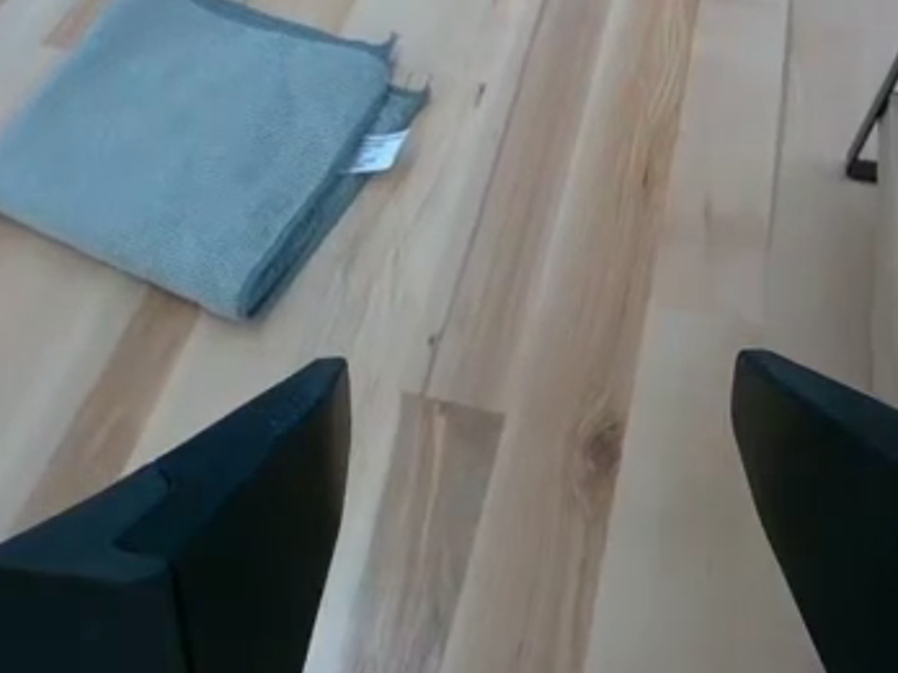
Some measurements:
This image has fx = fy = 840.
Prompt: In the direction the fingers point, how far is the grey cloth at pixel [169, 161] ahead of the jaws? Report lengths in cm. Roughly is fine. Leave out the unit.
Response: 27

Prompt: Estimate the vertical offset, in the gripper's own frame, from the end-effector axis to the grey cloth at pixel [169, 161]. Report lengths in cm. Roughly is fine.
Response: down by 4

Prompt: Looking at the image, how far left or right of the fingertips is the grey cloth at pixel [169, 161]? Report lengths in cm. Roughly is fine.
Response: left by 14

